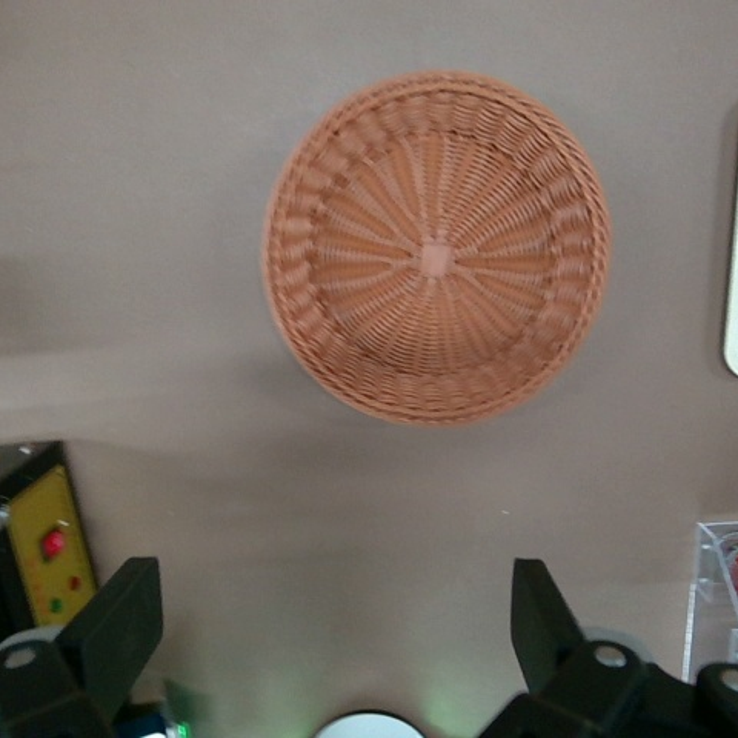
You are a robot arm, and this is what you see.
The basket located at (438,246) has a depth from the camera of 54.2 centimetres.
The up/down offset of the basket from the tool axis, in the gripper's own frame, is 10.6 centimetres up.
From the hand's current position, the basket is to the right.
